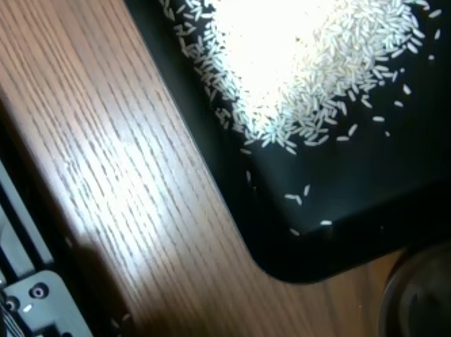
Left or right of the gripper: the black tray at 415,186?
Right
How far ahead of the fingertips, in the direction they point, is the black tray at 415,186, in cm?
About 12.7 cm
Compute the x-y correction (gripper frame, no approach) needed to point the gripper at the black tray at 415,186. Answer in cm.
10.9 cm to the right, then 3.9 cm down
